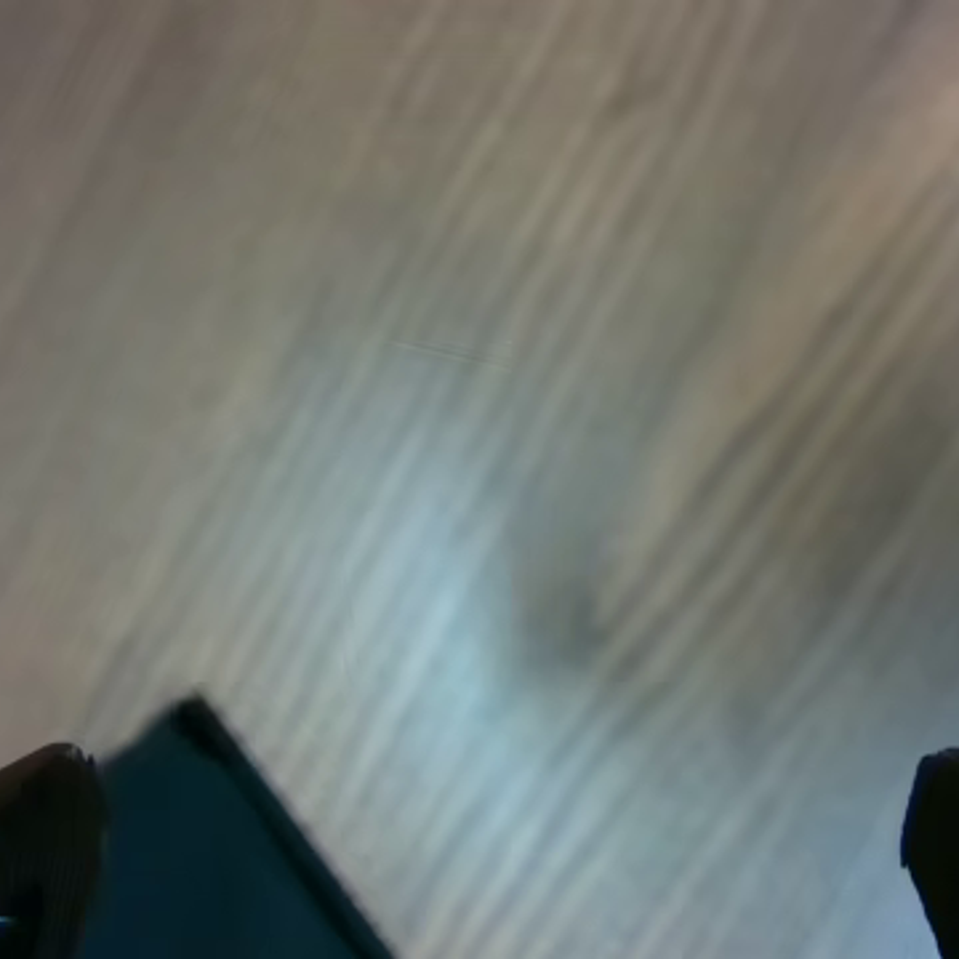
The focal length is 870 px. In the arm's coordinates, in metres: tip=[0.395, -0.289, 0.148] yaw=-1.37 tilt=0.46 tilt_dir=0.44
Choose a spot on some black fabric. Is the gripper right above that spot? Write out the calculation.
Black fabric: pixel (219, 888)
Going straight down, the gripper lands at: (568, 607)
Error right in the picture ~ -0.105 m
Error up in the picture ~ -0.089 m
Picture right, in the arm's axes = (cos(yaw), sin(yaw)) = (cos(-1.37), sin(-1.37)) = (0.199, -0.980)
Picture up, in the arm's axes = (-sin(yaw), cos(yaw)) = (0.980, 0.199)
Move = error right * picture right + error up * picture up = -0.105 * (0.199, -0.980) + (-0.089) * (0.980, 0.199) = (-0.108, 0.085) m
Goal = tip + move = (0.395, -0.289) + (-0.108, 0.085) = (0.287, -0.204) m
Distance to move = sqrt((-0.108)**2 + 0.085**2) = 0.137 m
Lined up (within 0.02 m)? 0.137 >= 0.02, so no
